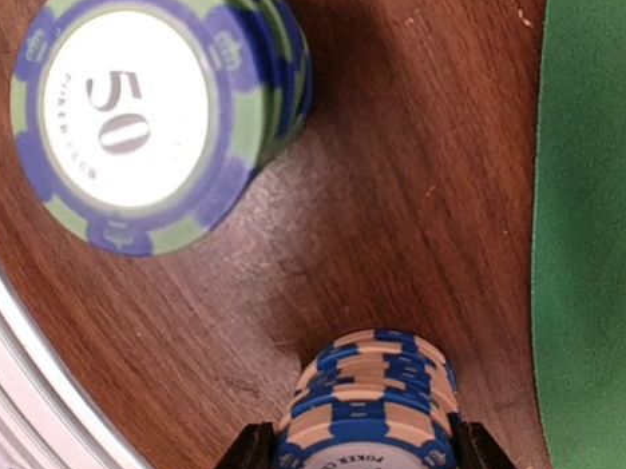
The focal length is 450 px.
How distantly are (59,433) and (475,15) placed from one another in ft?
0.61

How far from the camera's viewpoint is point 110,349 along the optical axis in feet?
0.41

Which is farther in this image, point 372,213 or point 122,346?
point 122,346

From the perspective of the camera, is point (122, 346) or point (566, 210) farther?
point (122, 346)

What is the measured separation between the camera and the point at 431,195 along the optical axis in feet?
0.31

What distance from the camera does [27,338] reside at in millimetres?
128

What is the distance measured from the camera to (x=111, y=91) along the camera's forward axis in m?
0.05

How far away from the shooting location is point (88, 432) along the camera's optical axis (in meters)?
0.14

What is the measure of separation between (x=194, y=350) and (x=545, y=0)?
0.398 feet

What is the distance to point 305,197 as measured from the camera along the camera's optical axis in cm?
9.9

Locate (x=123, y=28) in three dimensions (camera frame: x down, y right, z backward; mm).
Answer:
(-25, -24, -49)

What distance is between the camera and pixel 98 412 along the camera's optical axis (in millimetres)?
135

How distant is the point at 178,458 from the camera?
5.39 inches

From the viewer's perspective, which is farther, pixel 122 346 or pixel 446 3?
pixel 122 346

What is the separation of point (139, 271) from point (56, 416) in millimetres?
79

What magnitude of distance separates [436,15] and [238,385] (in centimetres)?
10.5

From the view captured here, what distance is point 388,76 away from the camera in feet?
0.29

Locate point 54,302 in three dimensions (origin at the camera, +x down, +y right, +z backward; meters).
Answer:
(0.021, -0.078, -0.121)

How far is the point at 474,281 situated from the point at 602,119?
4.8cm

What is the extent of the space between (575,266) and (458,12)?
0.06 meters

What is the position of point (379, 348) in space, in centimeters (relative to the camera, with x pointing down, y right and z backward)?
(2.6, 1.5, -10.1)
